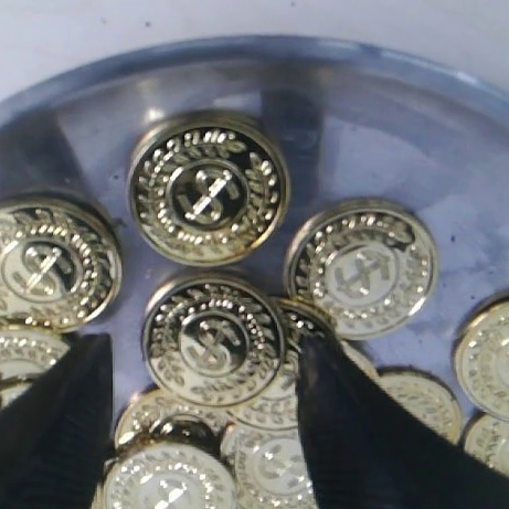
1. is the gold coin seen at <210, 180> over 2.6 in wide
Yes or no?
No
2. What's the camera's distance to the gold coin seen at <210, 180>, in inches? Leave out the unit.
4.5
